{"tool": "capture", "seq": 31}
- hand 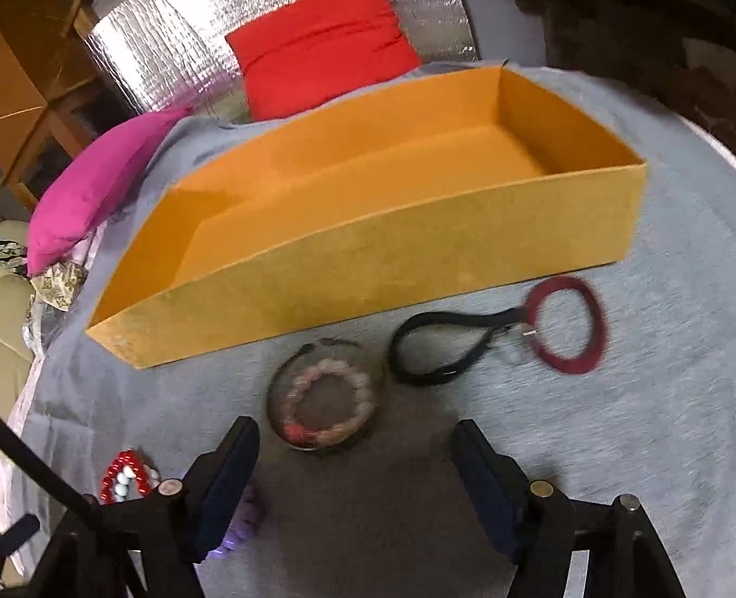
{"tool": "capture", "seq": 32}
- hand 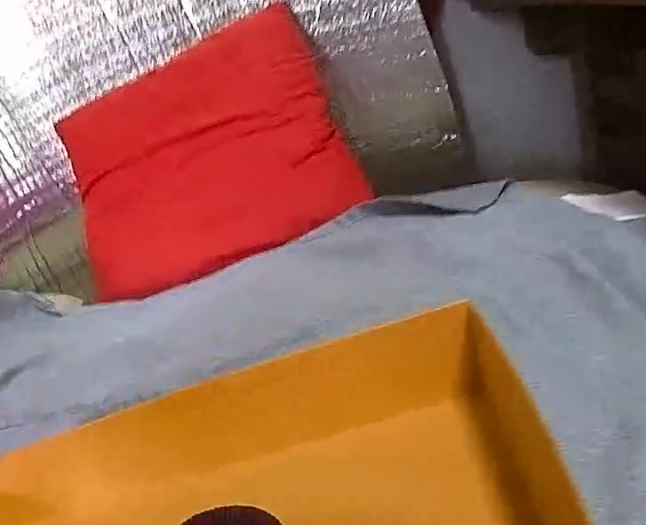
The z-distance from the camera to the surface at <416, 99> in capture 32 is 34.3 inches.
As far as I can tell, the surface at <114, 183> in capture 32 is 30.4 inches from the camera.
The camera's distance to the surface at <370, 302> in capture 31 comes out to 6.6 inches.
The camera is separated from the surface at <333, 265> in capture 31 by 5.8 inches.
